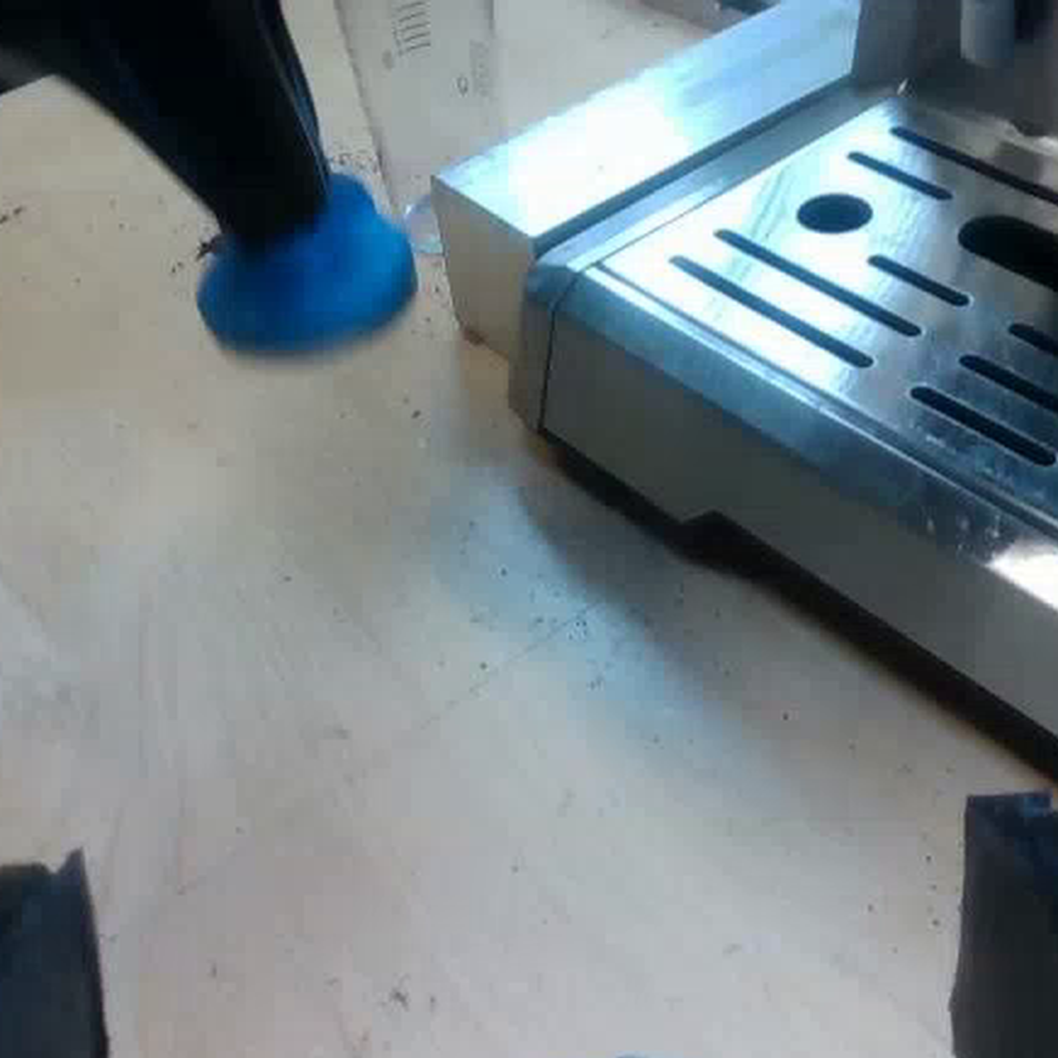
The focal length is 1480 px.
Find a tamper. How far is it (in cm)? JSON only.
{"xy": [310, 273], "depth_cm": 31.5}
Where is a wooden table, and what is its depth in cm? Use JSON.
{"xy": [300, 706], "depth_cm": 36.3}
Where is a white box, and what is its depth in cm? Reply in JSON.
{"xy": [421, 74], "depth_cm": 45.0}
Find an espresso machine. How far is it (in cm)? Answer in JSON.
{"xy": [908, 366], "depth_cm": 33.2}
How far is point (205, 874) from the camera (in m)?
0.332
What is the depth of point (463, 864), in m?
0.324
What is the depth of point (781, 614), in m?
0.362
